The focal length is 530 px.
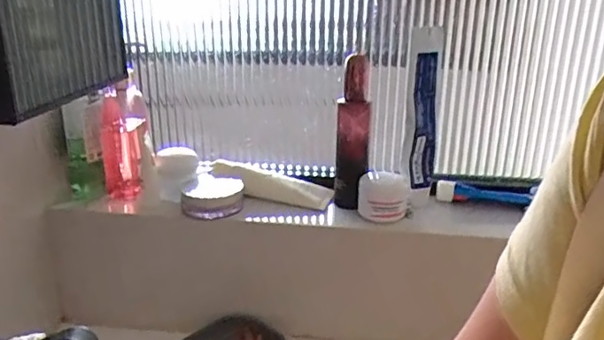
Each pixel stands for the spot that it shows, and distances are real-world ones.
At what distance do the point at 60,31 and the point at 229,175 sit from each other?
0.25 m

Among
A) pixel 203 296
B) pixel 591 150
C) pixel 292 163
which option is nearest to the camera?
pixel 591 150

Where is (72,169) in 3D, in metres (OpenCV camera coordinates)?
(-0.277, -0.001, 0.643)

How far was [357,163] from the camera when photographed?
64.0 centimetres

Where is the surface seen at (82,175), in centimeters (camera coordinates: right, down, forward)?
(-27.3, 0.7, 66.3)

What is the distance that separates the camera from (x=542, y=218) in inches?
10.56

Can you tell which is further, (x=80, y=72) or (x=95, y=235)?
(x=80, y=72)

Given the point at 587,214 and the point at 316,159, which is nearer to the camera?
the point at 587,214

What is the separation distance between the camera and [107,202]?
0.66 m

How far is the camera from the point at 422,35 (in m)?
0.60

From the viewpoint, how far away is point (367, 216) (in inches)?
24.04

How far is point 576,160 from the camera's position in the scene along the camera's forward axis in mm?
249

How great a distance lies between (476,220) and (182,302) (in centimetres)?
36.3

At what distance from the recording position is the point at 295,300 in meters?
0.68

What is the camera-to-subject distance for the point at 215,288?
0.65 m

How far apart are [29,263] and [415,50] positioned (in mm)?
475

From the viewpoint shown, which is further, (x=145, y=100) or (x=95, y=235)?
(x=145, y=100)

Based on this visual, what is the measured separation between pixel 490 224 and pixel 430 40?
22.2 centimetres

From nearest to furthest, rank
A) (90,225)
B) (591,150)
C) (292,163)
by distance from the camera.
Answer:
(591,150), (90,225), (292,163)

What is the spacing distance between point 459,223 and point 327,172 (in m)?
0.18

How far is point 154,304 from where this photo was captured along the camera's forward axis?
0.64 metres

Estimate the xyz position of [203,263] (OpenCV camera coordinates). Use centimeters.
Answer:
(-11.7, 11.1, 63.1)

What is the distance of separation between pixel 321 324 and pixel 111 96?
39.1cm
